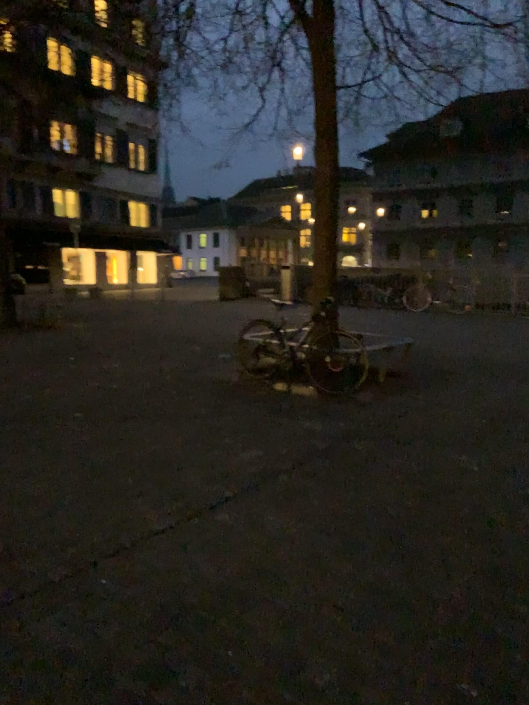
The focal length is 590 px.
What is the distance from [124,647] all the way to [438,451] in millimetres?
2804

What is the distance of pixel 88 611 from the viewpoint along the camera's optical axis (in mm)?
2229

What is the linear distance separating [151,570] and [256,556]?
1.55 ft

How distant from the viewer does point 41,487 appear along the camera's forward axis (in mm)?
3426

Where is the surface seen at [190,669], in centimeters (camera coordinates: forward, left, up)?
(191, 24, -105)

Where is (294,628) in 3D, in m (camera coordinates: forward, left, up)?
(2.16, -0.12, -1.04)

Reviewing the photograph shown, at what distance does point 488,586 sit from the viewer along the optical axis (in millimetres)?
2490

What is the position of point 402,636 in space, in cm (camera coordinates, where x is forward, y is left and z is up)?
(213, -50, -106)

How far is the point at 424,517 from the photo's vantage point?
3.14m

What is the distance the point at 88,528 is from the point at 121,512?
0.75 feet

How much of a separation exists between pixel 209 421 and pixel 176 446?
2.17 ft

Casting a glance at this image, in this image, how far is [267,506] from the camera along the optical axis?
3246mm

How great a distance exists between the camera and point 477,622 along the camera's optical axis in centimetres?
223

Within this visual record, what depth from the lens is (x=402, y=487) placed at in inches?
140

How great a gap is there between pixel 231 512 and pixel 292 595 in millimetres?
845

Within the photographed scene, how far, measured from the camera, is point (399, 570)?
102 inches

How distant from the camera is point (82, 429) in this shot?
15.1ft
